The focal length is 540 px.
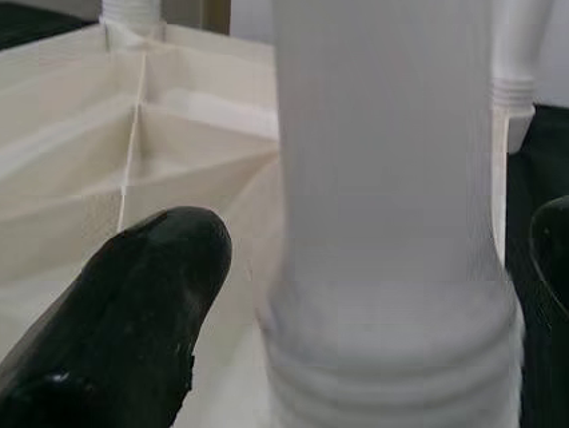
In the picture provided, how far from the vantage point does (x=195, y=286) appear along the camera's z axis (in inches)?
3.27

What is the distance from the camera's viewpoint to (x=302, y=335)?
0.08 m

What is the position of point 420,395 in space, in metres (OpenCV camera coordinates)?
(0.019, 0.025, 0.076)

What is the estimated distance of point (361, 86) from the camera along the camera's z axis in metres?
0.07

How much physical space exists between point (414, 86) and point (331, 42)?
0.01 m

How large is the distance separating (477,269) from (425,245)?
13 millimetres

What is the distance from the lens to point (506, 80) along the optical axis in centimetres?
44.3

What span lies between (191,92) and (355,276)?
42.4 cm

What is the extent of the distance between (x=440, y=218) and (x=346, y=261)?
0.01 m

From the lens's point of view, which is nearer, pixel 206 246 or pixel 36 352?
pixel 36 352

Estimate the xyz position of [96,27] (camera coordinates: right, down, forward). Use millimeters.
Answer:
(-162, -162, 474)

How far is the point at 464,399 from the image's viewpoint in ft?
0.25

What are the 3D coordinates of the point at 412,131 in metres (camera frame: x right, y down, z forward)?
(0.017, -0.011, 0.070)

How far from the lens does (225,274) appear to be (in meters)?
0.10

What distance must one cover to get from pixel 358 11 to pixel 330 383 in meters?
0.05

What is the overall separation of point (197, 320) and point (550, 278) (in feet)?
0.19

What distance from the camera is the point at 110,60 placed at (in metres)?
0.46

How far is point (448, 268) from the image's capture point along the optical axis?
0.08 meters

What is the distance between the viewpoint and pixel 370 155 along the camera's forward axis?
0.232 ft
